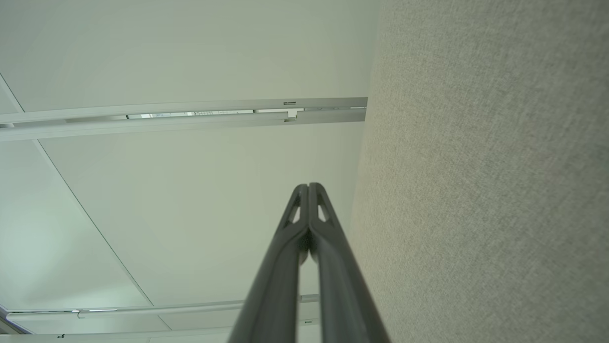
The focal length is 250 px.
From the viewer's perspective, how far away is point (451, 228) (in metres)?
0.193

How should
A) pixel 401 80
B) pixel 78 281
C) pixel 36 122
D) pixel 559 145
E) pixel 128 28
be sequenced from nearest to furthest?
pixel 559 145 → pixel 401 80 → pixel 128 28 → pixel 36 122 → pixel 78 281

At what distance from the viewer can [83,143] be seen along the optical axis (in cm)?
65.6

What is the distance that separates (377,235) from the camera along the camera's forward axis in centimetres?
35.6

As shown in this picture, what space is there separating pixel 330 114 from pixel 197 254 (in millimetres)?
677

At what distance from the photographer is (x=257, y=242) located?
0.906 m

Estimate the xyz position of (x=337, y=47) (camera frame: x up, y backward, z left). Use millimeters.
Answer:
(309, -610, -82)

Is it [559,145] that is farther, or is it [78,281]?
[78,281]

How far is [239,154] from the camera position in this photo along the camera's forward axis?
0.727 m

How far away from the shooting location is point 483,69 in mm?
156

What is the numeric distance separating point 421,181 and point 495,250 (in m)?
0.090

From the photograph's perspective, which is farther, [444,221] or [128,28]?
[128,28]

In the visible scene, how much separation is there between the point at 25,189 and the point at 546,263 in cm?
114.2

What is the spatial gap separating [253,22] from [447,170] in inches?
21.89

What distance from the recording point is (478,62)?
0.527 feet

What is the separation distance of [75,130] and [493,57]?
34.66 inches

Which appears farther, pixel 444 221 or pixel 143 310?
pixel 143 310

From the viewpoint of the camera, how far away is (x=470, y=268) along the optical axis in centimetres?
17.5

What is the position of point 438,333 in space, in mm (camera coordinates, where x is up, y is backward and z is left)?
(-143, -215, -119)

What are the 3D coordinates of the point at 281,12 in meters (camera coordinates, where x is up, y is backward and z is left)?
(0.367, -0.560, 0.053)

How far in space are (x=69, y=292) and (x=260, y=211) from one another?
93.8 centimetres

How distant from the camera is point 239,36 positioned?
572mm

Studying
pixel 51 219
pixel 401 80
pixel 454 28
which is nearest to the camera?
pixel 454 28
